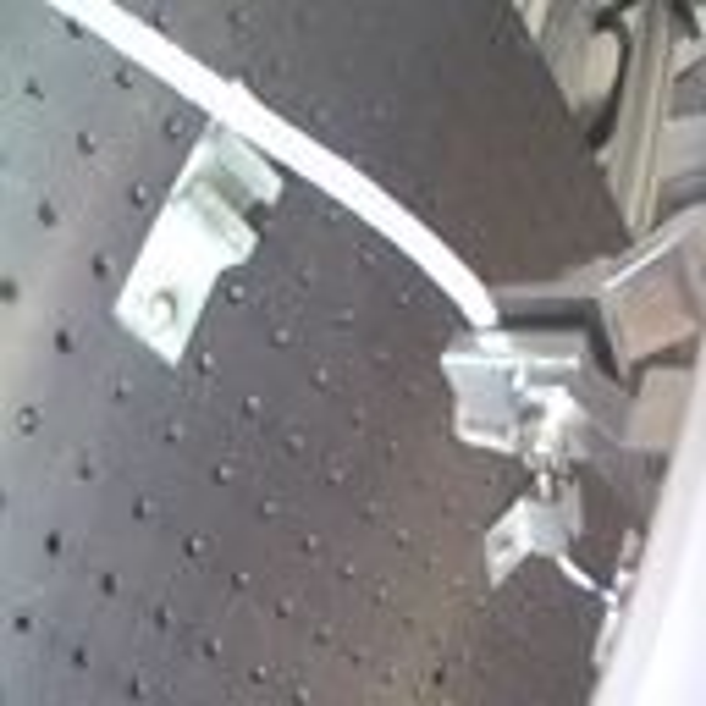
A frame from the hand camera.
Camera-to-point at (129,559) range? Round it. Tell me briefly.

I'd estimate 20 centimeters.

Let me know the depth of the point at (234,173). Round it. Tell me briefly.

Maybe 21 centimeters.

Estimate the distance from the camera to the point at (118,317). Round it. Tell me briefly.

The camera is 20 centimeters from the point at (118,317).

